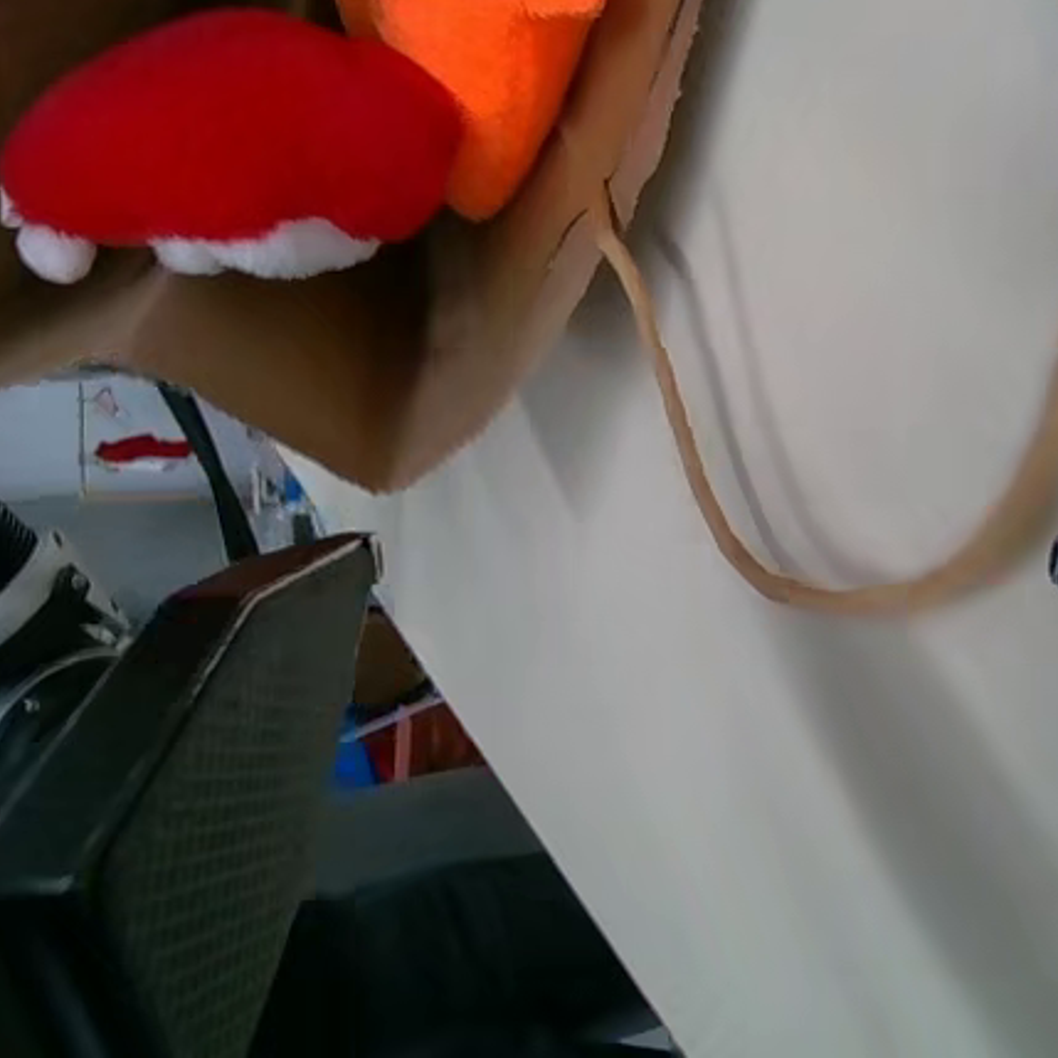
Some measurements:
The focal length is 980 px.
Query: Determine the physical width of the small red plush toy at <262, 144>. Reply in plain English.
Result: It's about 4.2 centimeters across.
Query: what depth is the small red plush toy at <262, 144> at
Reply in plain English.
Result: I'd say 15.3 centimeters.
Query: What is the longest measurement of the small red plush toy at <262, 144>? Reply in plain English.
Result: Around 7.3 centimeters, longest side.
